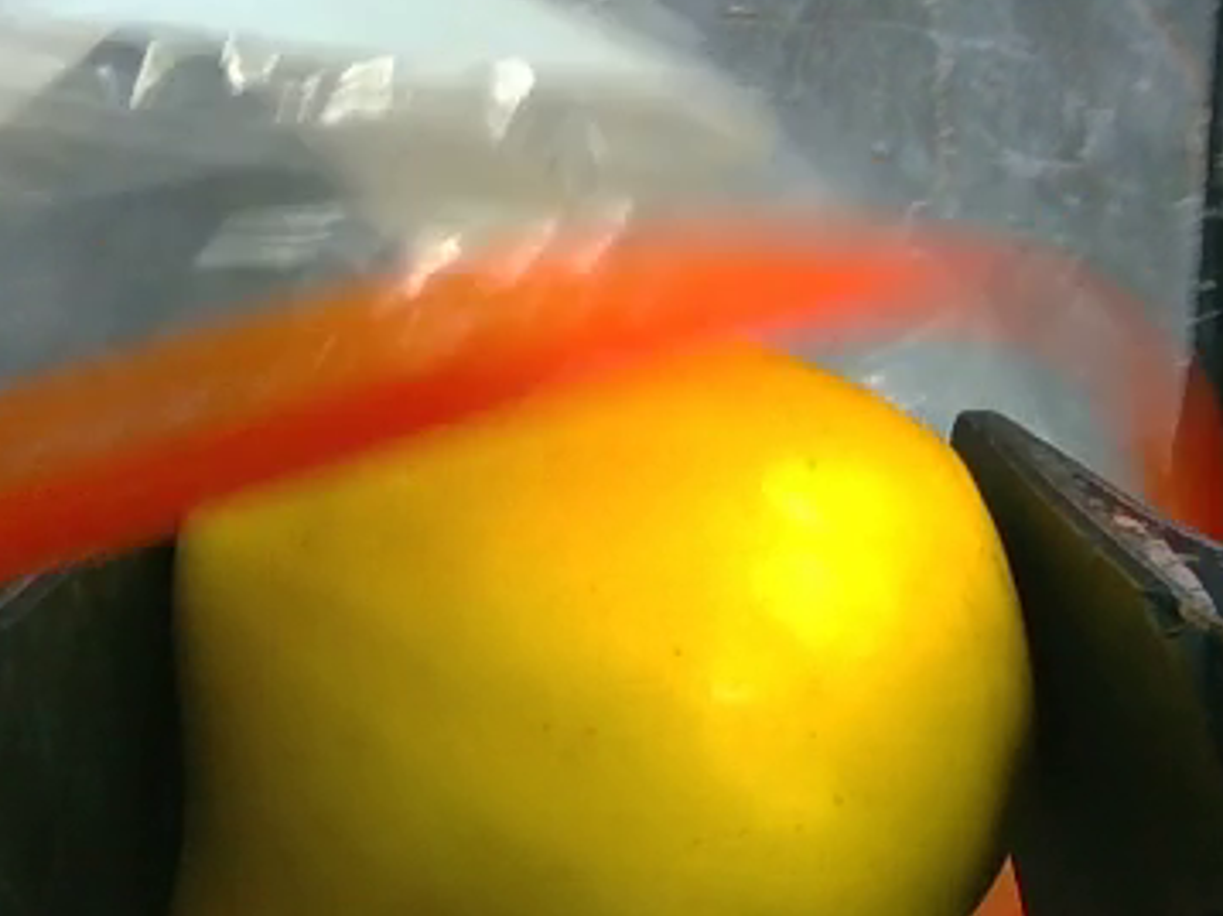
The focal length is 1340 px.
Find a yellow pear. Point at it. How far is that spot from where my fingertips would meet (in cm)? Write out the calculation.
Where the fingertips would meet: pixel (597, 444), depth ≈ 14.9 cm
Yellow pear: pixel (609, 702), depth ≈ 8.9 cm
Forward = object depth - fingertip depth = 8.9 - 14.9 = -6.0 cm
Right of the fingertips ≈ 0.2 cm
Down from the fingertips ≈ 0.9 cm
Total distance = sqrt(forward^2 + right^2 + down^2) = sqrt((-6.0)^2 + 0.2^2 + 0.9^2) = 6.1 cm
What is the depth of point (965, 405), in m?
0.253
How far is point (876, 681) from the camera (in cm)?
9.2
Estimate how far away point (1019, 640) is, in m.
0.104
